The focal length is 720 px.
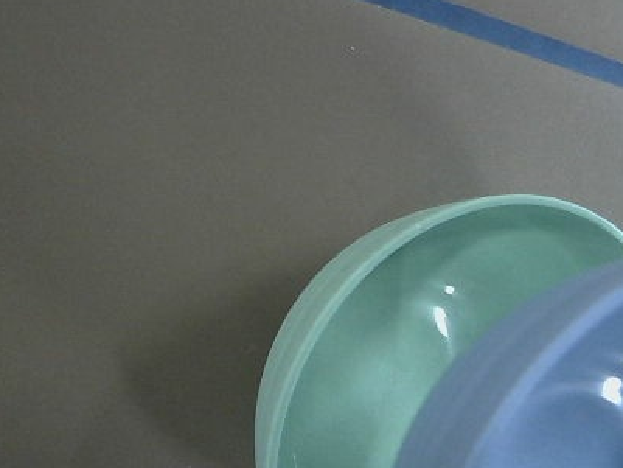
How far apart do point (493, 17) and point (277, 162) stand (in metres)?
0.101

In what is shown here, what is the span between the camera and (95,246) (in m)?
0.230

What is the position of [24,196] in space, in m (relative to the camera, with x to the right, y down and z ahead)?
(-0.087, -0.011, 0.221)

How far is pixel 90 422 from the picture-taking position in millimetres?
238

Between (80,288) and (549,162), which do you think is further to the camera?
(549,162)

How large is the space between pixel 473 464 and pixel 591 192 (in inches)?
6.71

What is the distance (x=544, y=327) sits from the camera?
0.571 feet

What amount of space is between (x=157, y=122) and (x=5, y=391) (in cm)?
9.5

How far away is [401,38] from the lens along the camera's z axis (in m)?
0.256

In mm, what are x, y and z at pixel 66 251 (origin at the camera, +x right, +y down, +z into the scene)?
(-76, 5, 227)

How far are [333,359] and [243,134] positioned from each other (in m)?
0.082

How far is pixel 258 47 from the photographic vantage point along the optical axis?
0.783 feet

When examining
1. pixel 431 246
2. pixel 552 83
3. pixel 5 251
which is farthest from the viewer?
pixel 552 83

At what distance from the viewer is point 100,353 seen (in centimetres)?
23.6

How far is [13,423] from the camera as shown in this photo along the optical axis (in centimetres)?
23.0

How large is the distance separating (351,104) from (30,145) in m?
0.106

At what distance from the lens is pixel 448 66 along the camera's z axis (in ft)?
0.867

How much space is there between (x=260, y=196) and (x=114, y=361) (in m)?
0.071

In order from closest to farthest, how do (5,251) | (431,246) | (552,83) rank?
(5,251) → (431,246) → (552,83)

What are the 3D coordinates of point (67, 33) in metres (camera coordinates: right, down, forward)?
(-0.074, -0.061, 0.218)

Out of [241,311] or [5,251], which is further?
[241,311]

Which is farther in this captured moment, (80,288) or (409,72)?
(409,72)

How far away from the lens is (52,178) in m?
0.223
